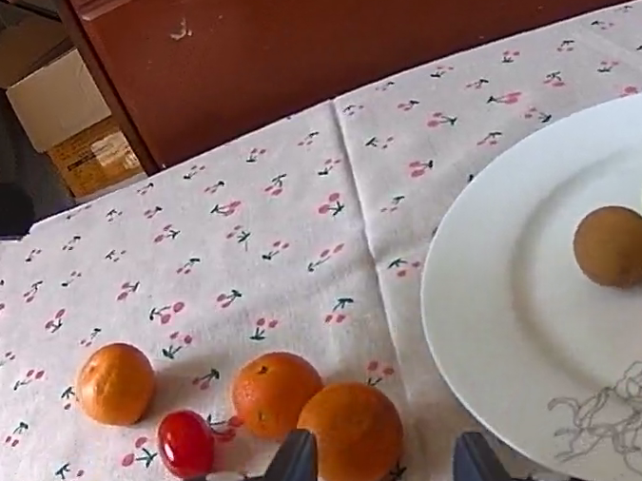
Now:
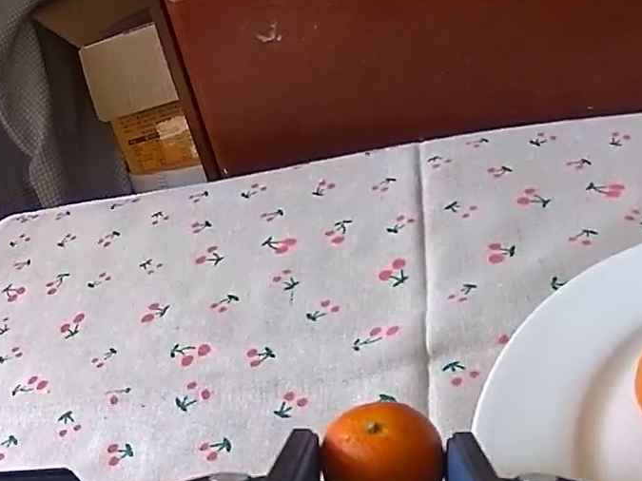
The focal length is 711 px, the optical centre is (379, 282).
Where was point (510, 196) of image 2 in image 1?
[420, 122]
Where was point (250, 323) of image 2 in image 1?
[214, 275]
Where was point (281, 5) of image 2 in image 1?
[186, 3]
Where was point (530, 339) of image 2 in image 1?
[455, 224]
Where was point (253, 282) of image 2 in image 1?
[209, 244]
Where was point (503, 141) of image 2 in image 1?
[407, 80]
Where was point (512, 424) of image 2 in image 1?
[454, 292]
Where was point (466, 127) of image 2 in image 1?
[372, 77]
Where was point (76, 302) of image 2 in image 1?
[54, 302]
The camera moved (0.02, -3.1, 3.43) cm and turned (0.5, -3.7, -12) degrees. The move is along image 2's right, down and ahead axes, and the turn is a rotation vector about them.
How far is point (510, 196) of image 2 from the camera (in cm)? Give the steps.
Match in image 1: (420, 122)
Lens distortion: small
Corrected for the turn = (420, 122) rotated by (-0.5, 3.7, 12) degrees = (498, 144)
Parallax in y = 144 - 196 = -52 px
Pixels from centre = 144 - 282 = -138 px
Depth = (focal length * move down - pixels from centre * move ahead) / parallax = (711 * (-3.1) - (-138) * 3.43) / (-52) = (-2204.1 - (-473.34)) / (-52) = -1730.76 / (-52) = 33.3 cm
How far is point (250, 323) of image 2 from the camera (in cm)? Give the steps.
Match in image 1: (214, 275)
Lens distortion: small
Corrected for the turn = (214, 275) rotated by (-0.5, 3.7, 12) degrees = (266, 252)
Parallax in y = 252 - 323 = -71 px
Pixels from centre = 252 - 282 = -30 px
Depth = (focal length * move down - pixels from centre * move ahead) / parallax = (711 * (-3.1) - (-30) * 3.43) / (-71) = (-2204.1 - (-102.9)) / (-71) = -2101.2 / (-71) = 29.6 cm
